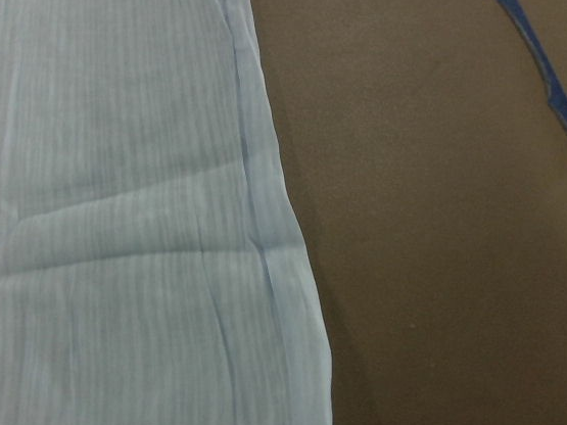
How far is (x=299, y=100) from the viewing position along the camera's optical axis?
0.228 m

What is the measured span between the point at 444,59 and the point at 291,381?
0.164m

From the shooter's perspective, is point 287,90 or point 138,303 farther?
point 287,90

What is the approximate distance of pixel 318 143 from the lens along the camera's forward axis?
0.217 meters

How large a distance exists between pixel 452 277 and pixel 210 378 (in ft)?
0.332

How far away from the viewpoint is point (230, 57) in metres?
0.242

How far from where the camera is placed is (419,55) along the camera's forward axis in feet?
0.759

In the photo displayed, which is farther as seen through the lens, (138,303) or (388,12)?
(388,12)

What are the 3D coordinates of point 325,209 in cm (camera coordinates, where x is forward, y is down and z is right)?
(20.3, -0.1, 1.8)

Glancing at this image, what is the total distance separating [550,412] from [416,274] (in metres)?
0.064

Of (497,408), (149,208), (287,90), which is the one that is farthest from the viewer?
(287,90)

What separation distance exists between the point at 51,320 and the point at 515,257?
19.0cm

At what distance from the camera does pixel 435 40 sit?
23.4 centimetres

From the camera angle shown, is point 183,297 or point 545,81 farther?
point 545,81

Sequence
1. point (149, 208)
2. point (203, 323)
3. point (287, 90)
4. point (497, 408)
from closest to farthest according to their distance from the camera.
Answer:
point (497, 408) < point (203, 323) < point (149, 208) < point (287, 90)

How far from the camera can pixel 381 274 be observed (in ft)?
0.622

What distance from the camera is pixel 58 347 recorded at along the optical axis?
0.623 ft

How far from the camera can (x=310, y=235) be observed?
199 mm

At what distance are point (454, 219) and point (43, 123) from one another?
0.203 m

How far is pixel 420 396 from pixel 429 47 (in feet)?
0.528

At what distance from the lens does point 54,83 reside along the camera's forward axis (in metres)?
0.249

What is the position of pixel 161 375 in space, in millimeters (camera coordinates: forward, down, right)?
(182, 63, -47)

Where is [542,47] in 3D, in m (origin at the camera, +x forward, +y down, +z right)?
(0.226, -0.078, 0.122)
